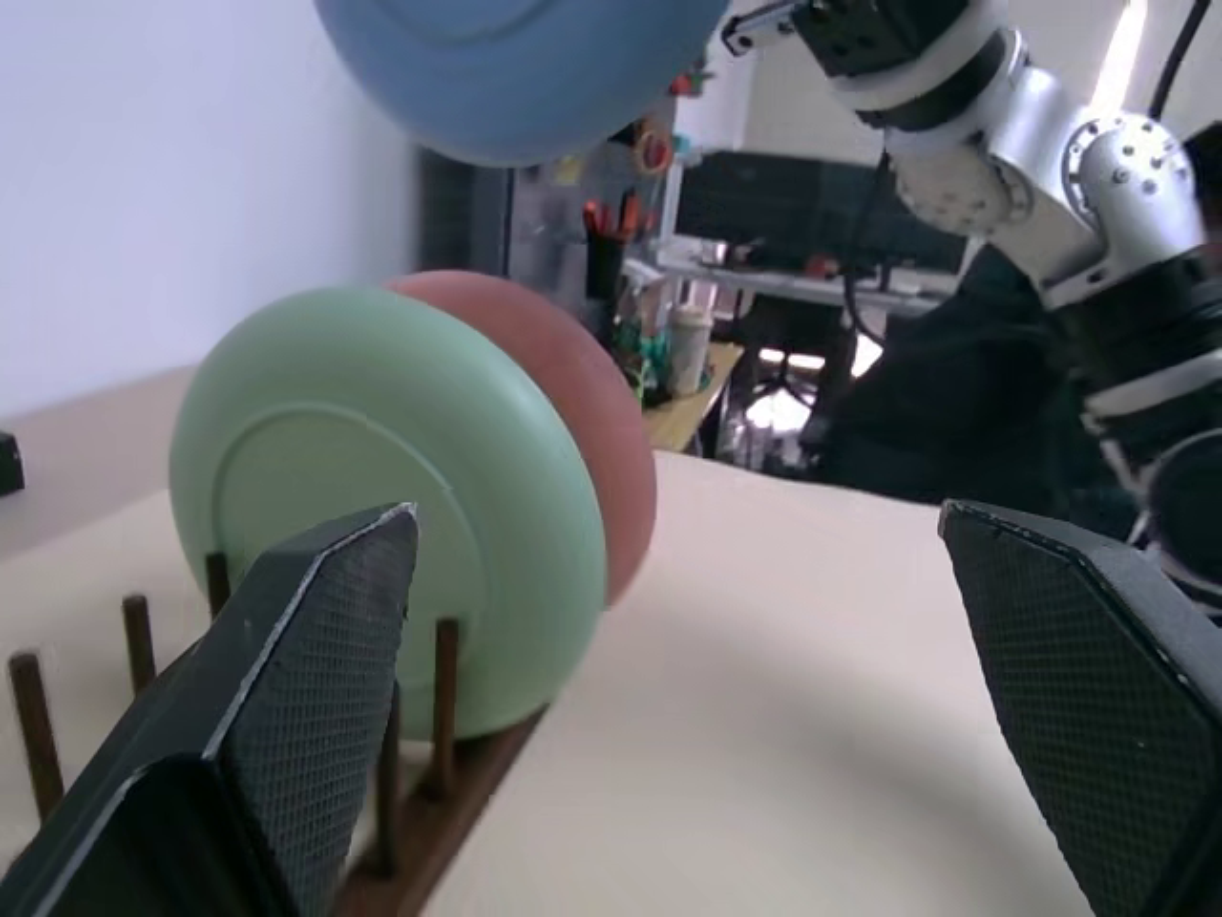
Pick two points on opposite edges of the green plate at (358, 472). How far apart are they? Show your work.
Physical size ~ 16.3 cm
Edges: (206, 358), (587, 643)
Size in pixels = sqrt((587 - 206)**2 + (643 - 358)**2) = 476 px
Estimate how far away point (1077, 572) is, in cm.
7.3
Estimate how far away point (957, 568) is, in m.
0.10
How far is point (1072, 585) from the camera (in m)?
0.07
